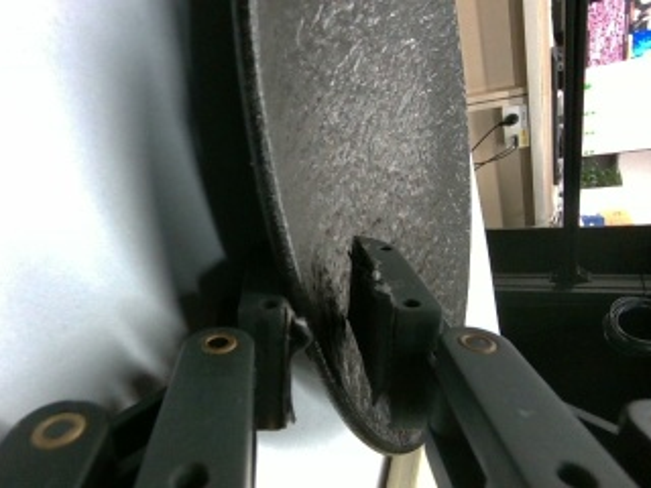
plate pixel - (363,153)
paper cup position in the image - No paper cup in this image.
